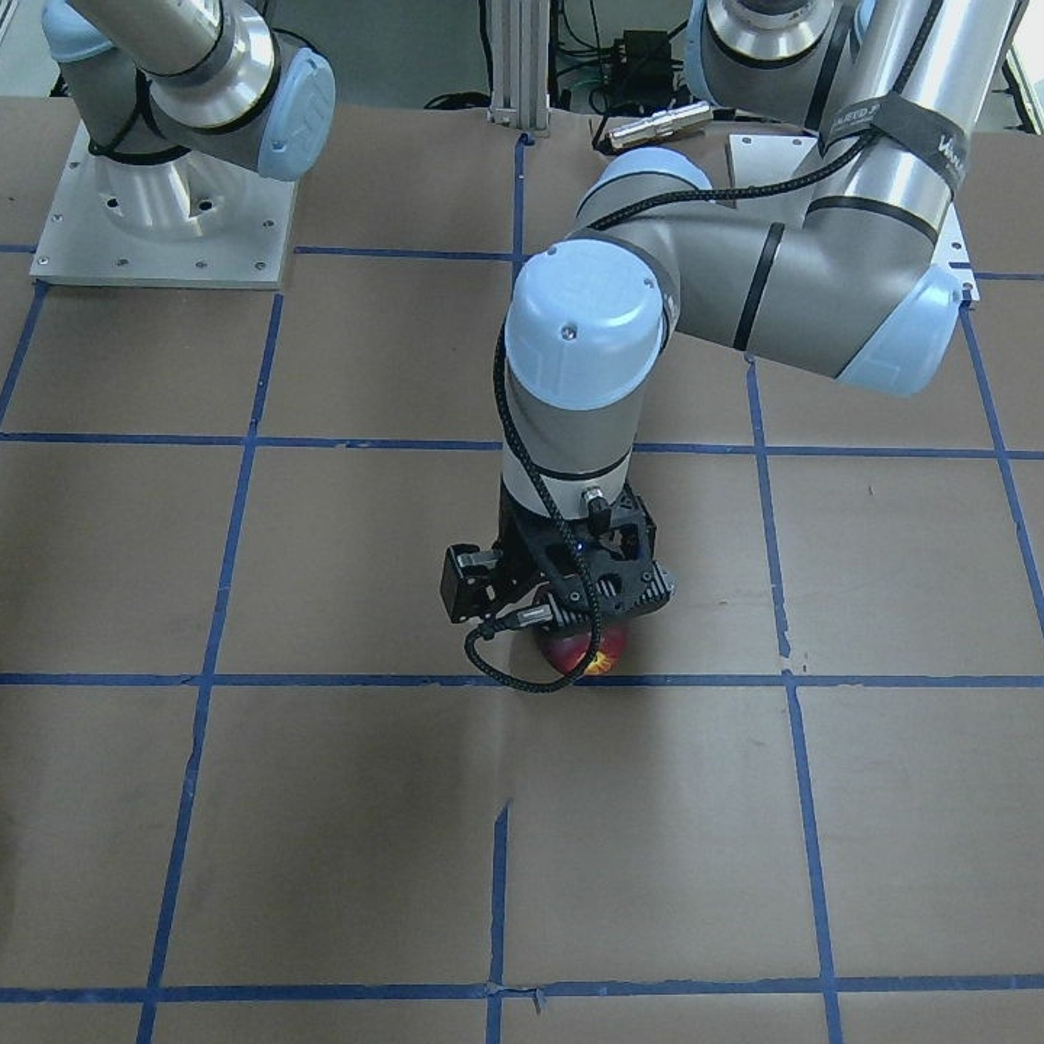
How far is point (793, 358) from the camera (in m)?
0.576
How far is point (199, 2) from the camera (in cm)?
77.8
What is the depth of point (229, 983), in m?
0.729
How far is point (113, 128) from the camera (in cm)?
95.4
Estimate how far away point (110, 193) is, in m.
1.045
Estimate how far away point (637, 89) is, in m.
2.193
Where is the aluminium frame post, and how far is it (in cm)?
(521, 29), 108.9 cm
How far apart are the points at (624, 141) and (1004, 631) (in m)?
0.684
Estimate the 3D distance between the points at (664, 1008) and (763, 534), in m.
0.413
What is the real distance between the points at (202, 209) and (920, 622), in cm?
83.1
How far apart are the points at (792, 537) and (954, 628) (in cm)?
16.4
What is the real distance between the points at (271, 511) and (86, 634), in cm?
18.6
